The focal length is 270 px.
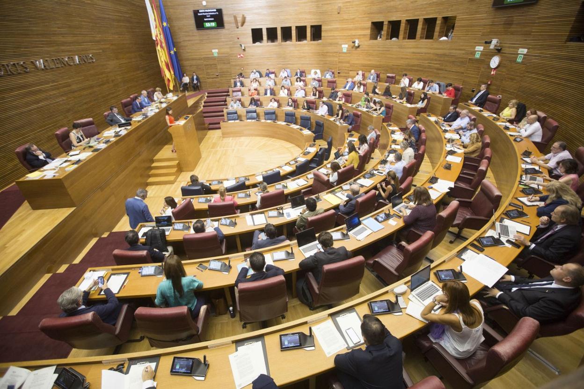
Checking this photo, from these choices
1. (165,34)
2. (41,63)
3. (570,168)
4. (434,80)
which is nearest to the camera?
(570,168)

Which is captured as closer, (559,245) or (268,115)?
(559,245)

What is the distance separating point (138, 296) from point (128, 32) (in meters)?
12.9

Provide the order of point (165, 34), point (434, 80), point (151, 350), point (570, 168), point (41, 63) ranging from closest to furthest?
point (151, 350) < point (570, 168) < point (41, 63) < point (434, 80) < point (165, 34)

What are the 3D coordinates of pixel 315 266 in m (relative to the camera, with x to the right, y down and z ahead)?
(0.30, 0.92, 3.45)

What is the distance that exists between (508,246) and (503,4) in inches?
353

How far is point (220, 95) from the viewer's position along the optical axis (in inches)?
607

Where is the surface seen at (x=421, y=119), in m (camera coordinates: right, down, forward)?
(4.51, -2.59, 9.39)

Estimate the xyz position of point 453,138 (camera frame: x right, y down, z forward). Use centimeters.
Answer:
(429, -148, 720)

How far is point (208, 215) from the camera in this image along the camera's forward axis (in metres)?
5.75

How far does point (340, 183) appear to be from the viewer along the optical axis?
6.07 meters

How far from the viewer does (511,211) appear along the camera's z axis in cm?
419

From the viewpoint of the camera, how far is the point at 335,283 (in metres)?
3.28

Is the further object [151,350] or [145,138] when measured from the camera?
[145,138]

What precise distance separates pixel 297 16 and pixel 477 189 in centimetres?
1428

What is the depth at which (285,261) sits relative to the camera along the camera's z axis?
3734 millimetres

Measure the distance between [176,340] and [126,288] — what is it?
1.07m

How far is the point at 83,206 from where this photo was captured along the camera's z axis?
227 inches

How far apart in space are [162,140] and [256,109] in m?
4.43

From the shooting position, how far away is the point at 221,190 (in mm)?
5367

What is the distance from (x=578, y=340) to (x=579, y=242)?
3.79ft

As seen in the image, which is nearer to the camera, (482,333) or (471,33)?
(482,333)

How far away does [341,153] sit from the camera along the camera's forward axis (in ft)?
24.7
